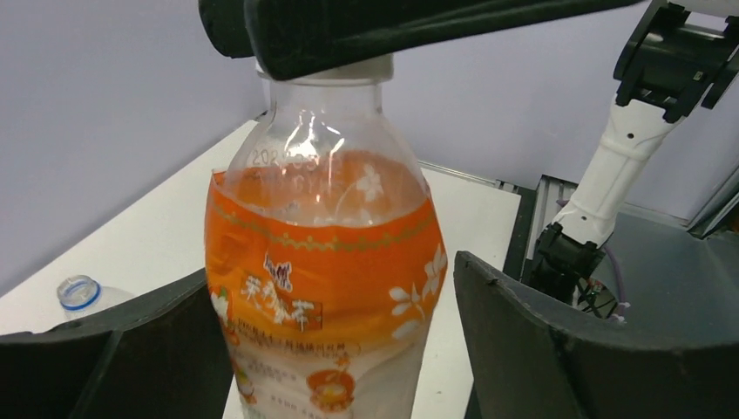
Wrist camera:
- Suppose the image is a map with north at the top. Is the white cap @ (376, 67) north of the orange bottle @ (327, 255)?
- Yes
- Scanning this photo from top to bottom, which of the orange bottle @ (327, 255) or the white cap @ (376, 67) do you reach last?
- The orange bottle
